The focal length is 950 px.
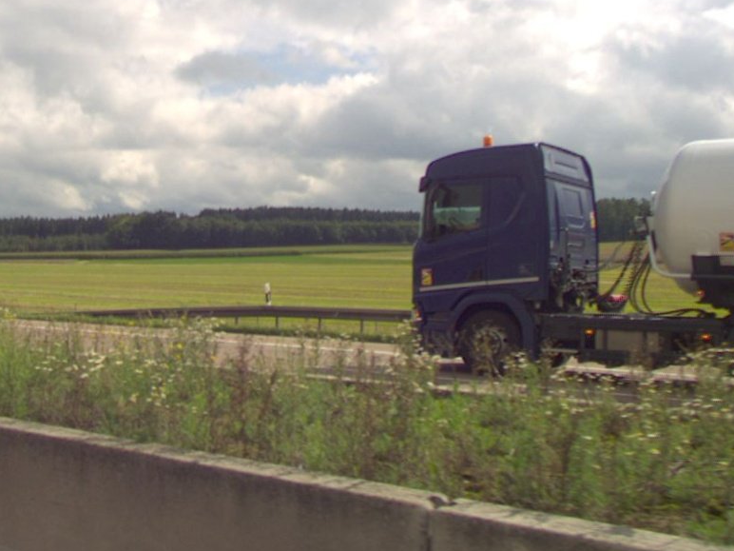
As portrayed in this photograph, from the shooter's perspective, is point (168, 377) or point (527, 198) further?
point (527, 198)

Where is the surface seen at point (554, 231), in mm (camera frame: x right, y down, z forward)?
(2595, -624, 14570)

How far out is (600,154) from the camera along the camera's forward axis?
14197mm

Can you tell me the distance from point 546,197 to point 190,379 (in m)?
5.72

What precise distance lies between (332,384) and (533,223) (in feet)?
12.9

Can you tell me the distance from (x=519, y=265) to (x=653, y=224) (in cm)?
188

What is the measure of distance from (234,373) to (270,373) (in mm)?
541

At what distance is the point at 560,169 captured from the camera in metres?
14.5

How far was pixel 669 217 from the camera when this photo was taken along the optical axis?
1372 centimetres

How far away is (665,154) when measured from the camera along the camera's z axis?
544 inches

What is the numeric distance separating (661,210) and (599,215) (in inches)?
31.9

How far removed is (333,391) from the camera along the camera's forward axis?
39.8ft

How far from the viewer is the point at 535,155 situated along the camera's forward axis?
14753 millimetres

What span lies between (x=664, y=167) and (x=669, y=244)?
3.26 feet

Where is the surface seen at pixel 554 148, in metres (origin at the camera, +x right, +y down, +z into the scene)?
(2.61, -1.79, 14.54)

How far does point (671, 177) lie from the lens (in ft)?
45.2

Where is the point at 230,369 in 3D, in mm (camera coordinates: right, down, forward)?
(-2138, 1426, 14664)

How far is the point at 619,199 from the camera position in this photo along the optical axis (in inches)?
553

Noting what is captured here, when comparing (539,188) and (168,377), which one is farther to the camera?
(539,188)

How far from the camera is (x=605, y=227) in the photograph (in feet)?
46.3
